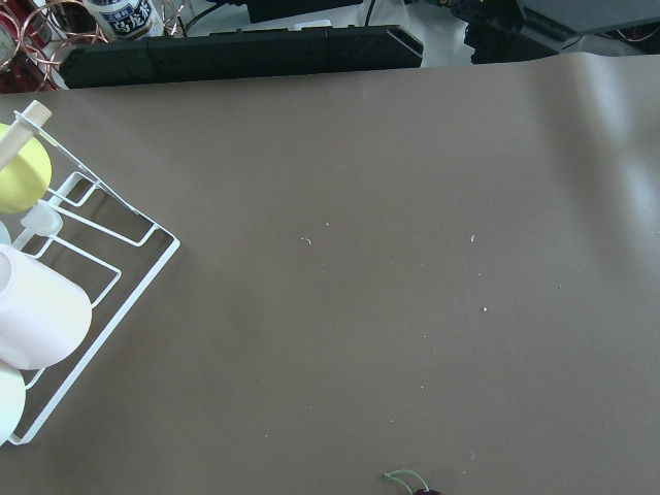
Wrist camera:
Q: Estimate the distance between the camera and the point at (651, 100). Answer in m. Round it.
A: Approx. 0.53 m.
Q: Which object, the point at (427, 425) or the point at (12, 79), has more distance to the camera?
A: The point at (12, 79).
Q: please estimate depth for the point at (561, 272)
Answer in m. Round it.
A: Approx. 0.47 m.
